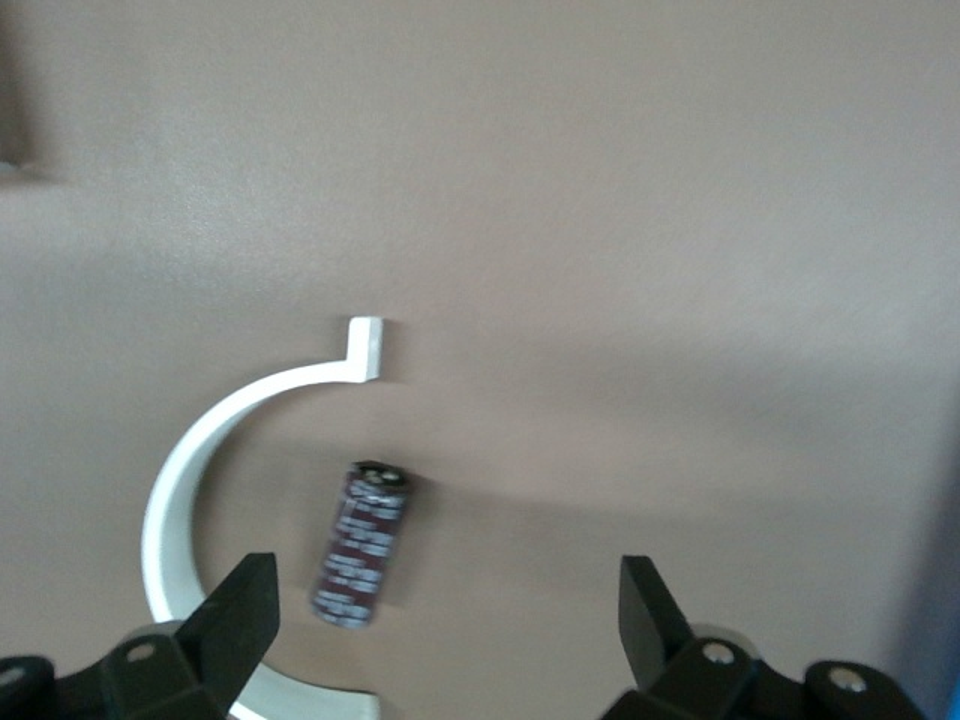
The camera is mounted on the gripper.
[request] how long is the thing, the dark capacitor
I need it in inches. Digits only.
[reply] 2.6
[request] The dark capacitor — how wide is it in reality? I need it in inches. Digits only.
[reply] 1.0
[request] Find the distance between the dark capacitor and the camera. I need it in inches. Digits only.
[reply] 9.0
